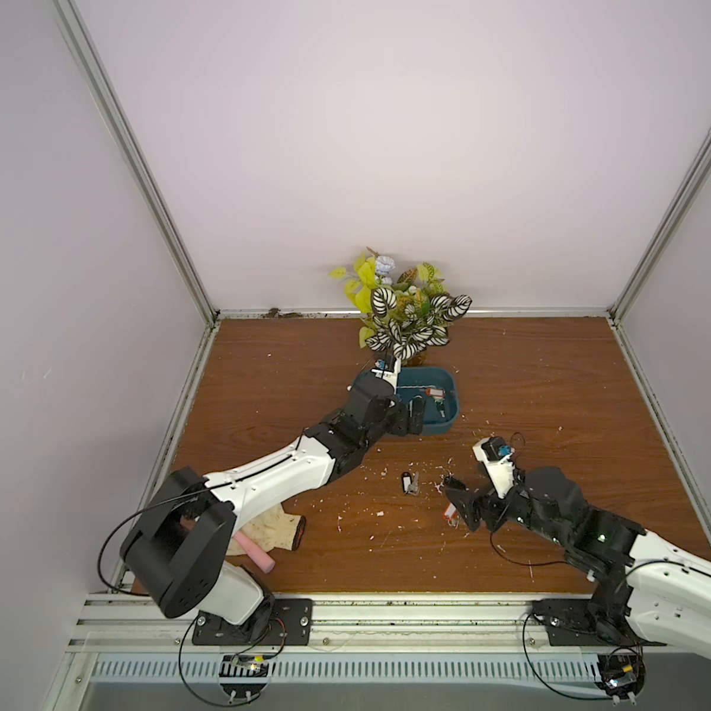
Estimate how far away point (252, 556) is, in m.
0.812
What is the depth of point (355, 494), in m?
0.907
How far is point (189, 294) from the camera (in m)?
1.178
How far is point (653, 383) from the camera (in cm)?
113.8
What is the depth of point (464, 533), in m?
0.850
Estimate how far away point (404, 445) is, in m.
0.980
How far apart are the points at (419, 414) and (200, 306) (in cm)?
77.8
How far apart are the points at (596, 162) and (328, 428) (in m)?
0.840
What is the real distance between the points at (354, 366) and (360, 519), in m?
0.395
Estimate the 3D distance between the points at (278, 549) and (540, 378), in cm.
73.3
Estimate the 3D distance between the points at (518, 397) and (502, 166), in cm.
54.6
